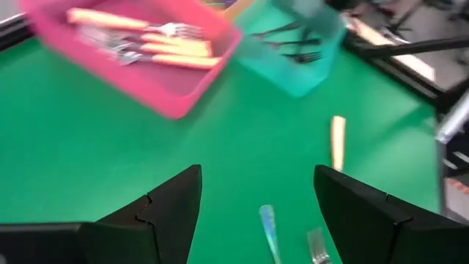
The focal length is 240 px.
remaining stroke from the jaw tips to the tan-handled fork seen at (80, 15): 30.8 centimetres.
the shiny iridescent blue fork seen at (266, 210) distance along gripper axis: 17.4 centimetres.
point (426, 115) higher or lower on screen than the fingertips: Higher.
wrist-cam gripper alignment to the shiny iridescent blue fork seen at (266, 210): Right 2.9 centimetres; down 15.3 centimetres.
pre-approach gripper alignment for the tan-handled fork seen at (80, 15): Left 25.4 centimetres; up 10.4 centimetres.
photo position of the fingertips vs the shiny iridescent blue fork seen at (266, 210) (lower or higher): Higher.
